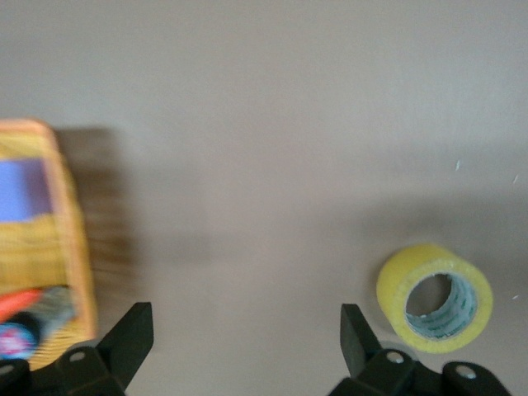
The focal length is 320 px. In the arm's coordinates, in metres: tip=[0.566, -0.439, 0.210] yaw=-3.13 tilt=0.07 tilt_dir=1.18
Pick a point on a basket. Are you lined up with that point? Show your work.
Basket: at (43, 249)
Spot straight below the gripper: (262, 227)
Offset right in the picture: about -0.262 m
Offset up in the picture: about -0.024 m
Picture right, in the arm's axes = (cos(yaw), sin(yaw)) = (cos(-3.13), sin(-3.13)) = (-1.000, -0.012)
Picture up, in the arm's axes = (-sin(yaw), cos(yaw)) = (0.012, -1.000)
Move = offset right * picture right + offset up * picture up = -0.262 * (-1.000, -0.012) + (-0.024) * (0.012, -1.000) = (0.262, 0.027) m
Goal = tip + move = (0.566, -0.439) + (0.262, 0.027) = (0.828, -0.412) m
Length of the move = sqrt(0.262^2 + 0.027^2) = 0.263 m
Lined up (within 0.02 m)? 0.263 >= 0.02, so no
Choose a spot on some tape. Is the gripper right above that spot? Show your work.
Tape: at (446, 329)
Spot straight below the gripper: (262, 227)
Offset right in the picture: about 0.201 m
Offset up in the picture: about -0.107 m
Picture right, in the arm's axes = (cos(yaw), sin(yaw)) = (cos(-3.13), sin(-3.13)) = (-1.000, -0.012)
Picture up, in the arm's axes = (-sin(yaw), cos(yaw)) = (0.012, -1.000)
Move = offset right * picture right + offset up * picture up = 0.201 * (-1.000, -0.012) + (-0.107) * (0.012, -1.000) = (-0.202, 0.105) m
Goal = tip + move = (0.566, -0.439) + (-0.202, 0.105) = (0.364, -0.334) m
Length of the move = sqrt((-0.202)^2 + 0.105^2) = 0.228 m
Lined up (within 0.02 m)? 0.228 >= 0.02, so no
